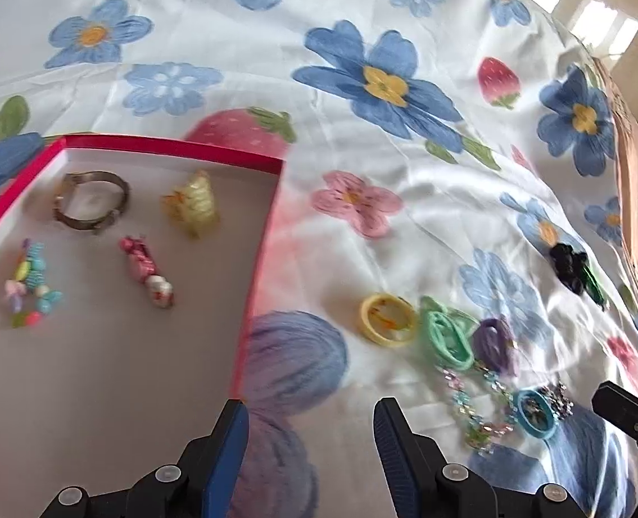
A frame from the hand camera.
> How far does the pink hair clip @ (148, 272) lie from the point of view of this shot? I need it in cm.
Around 18.2 cm
> How far does the red-rimmed box @ (262, 250) lie from the point of view of this shot? I need it in cm.
Around 19.2 cm
> How far does the watch @ (92, 202) lie from the point of view of this shot? I need it in cm.
Around 22.1 cm
> How far does pixel (377, 53) lie from the point of view of this shot? I need it in cm.
Around 48.6 cm
